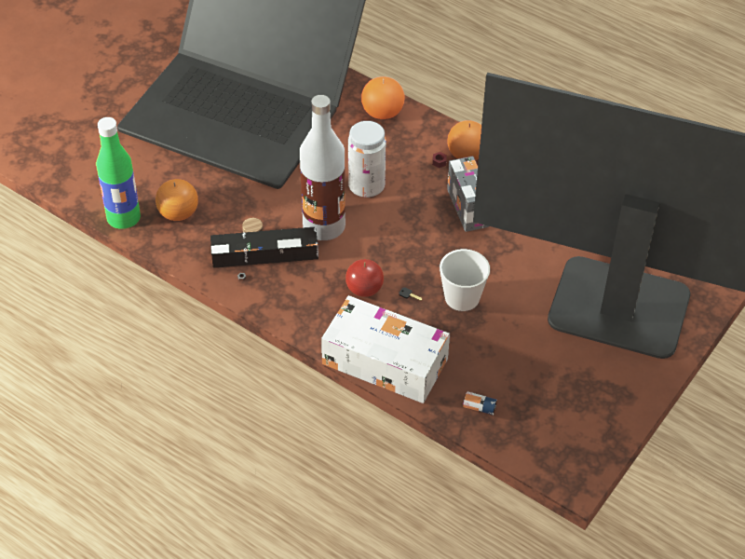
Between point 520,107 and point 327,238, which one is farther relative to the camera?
point 327,238

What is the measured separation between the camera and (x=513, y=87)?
2219 millimetres

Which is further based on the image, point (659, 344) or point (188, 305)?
point (188, 305)

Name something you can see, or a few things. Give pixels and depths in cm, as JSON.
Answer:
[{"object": "laptop", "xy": [249, 83], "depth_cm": 285.3}, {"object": "jar", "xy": [367, 158], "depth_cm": 259.5}]

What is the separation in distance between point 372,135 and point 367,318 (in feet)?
1.189

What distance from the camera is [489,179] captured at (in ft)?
7.822

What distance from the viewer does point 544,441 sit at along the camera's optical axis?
234.2 cm

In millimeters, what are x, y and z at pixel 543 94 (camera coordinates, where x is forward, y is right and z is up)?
(2210, 257, 278)

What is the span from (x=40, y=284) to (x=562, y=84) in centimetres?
140.6

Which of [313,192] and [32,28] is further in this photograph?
[32,28]

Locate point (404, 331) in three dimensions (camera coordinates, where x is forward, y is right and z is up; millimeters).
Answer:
(2392, 52, -84)

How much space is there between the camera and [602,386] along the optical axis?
241.2 centimetres

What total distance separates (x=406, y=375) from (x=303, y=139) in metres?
0.609

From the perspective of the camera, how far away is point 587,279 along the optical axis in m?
2.545

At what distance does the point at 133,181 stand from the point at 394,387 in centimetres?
59.6

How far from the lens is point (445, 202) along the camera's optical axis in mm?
2671

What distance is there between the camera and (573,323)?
2.482 m

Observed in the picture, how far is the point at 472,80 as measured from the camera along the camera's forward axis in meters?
3.764
